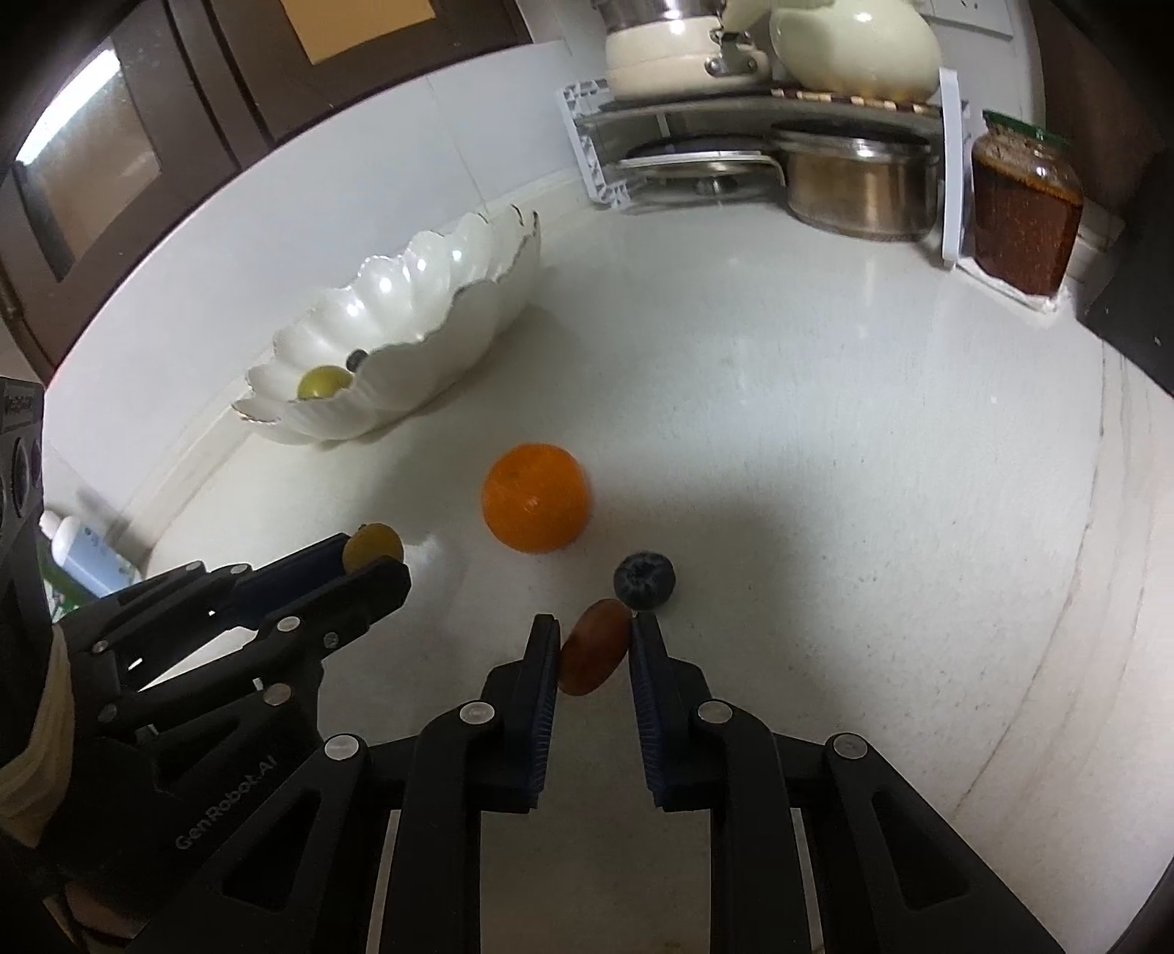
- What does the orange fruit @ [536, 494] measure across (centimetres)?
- It measures about 4.4 centimetres.
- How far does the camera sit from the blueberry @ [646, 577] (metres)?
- 0.155 metres.
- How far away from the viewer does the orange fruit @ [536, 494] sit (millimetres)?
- Approximately 171 millimetres.
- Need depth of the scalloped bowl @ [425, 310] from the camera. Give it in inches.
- Looks like 15.2 inches.
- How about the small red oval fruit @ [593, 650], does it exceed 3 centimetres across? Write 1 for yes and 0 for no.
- 0
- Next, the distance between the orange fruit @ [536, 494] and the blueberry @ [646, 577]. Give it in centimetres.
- The distance is about 5.2 centimetres.
